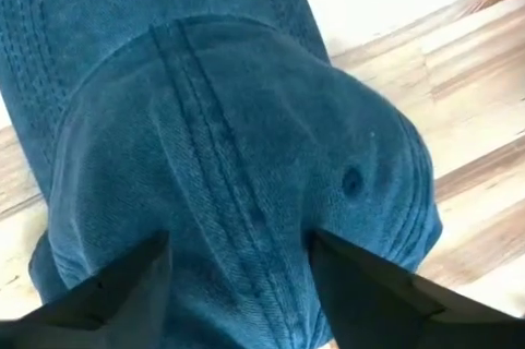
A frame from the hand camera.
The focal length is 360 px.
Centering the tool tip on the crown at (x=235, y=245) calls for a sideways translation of 0.4 cm left.
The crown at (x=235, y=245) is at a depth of 9.7 cm.
